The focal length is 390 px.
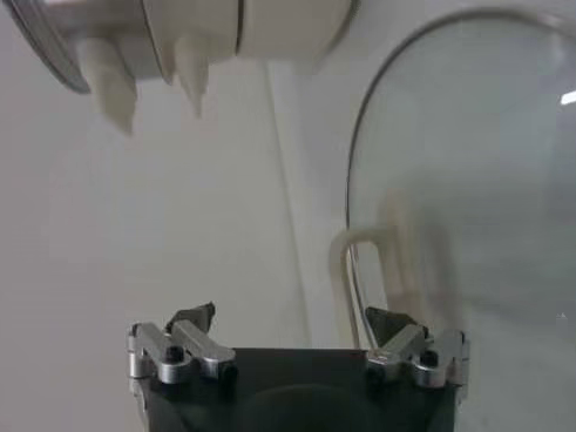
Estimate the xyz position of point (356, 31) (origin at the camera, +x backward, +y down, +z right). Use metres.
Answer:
(-0.292, -0.139, 0.051)

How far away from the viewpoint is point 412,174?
25.5 centimetres

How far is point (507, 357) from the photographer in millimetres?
204

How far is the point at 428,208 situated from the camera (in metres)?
0.24

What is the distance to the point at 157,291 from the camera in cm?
59.0

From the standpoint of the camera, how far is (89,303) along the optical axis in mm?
572

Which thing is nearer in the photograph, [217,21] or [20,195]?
[217,21]

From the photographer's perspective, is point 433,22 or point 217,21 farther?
point 217,21

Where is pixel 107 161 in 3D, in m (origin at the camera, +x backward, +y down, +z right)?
(-0.574, -0.083, -0.274)

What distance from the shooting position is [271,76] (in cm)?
56.8

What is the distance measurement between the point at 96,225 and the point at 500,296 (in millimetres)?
547

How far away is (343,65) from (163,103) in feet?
1.18

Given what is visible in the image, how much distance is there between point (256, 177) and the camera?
2.017 feet

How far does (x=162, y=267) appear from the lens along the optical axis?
23.27 inches

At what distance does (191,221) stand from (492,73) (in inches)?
19.33

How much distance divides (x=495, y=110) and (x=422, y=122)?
0.181ft

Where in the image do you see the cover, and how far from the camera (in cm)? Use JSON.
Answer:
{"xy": [509, 211], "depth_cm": 18.4}

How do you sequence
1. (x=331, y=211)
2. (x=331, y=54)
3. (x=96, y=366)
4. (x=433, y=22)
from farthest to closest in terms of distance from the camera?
(x=96, y=366) > (x=331, y=211) > (x=331, y=54) > (x=433, y=22)
